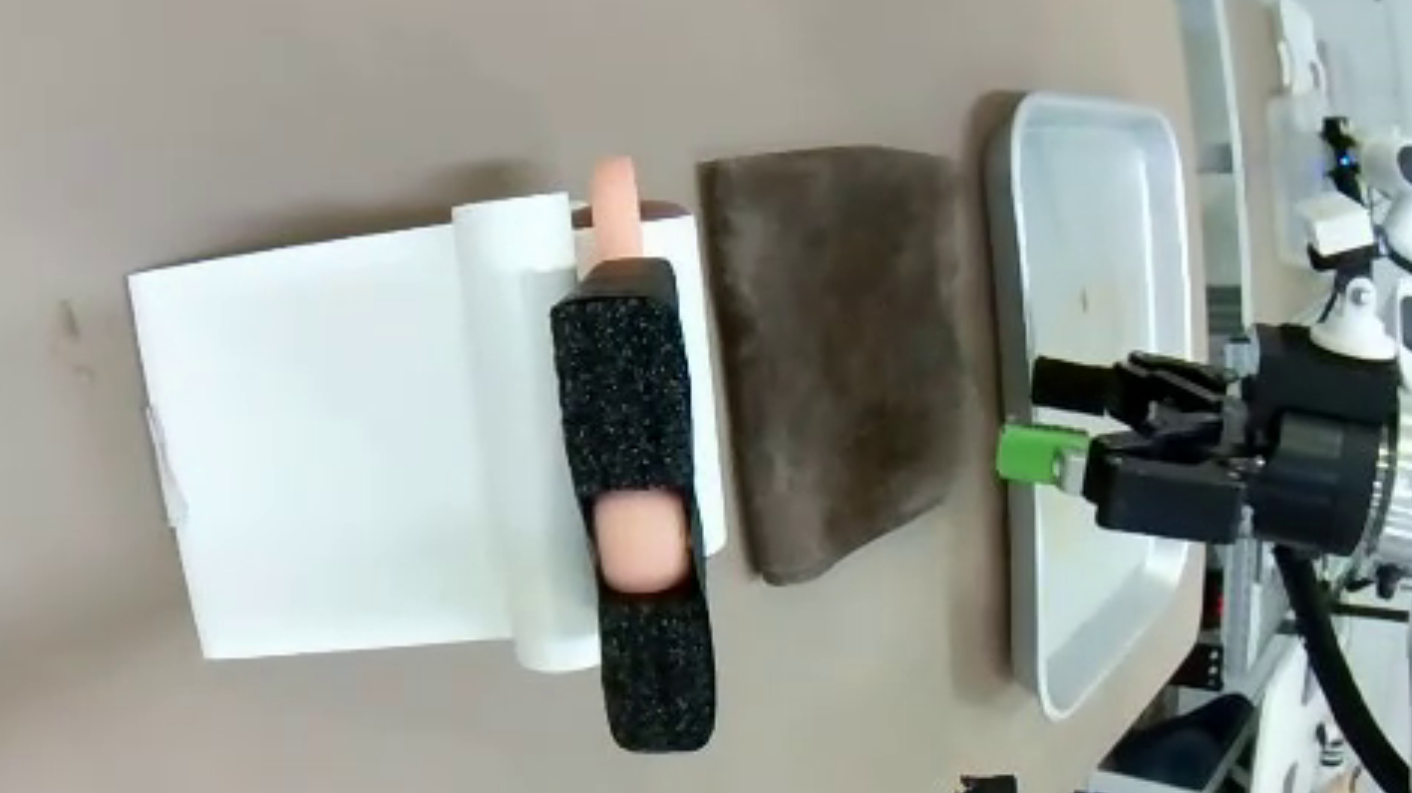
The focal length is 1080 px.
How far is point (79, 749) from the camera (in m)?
0.257
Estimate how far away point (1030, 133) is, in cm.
55.2
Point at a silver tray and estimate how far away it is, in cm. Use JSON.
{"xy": [1081, 169], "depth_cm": 60.4}
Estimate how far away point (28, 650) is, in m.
0.246
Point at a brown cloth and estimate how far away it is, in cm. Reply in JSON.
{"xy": [830, 240], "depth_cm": 42.4}
